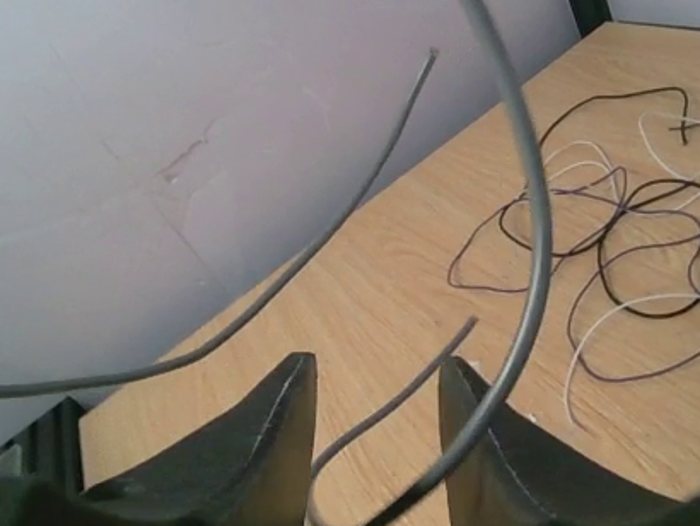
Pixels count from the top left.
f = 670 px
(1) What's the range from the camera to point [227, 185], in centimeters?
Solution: Looks like 72 cm.
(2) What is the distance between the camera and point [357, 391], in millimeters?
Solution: 500 mm or so.
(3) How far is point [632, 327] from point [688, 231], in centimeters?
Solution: About 9 cm, straight-line.
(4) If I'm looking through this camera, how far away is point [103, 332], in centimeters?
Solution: 73 cm.
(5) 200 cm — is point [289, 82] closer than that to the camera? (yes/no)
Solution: Yes
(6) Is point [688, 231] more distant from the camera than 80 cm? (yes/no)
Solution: No
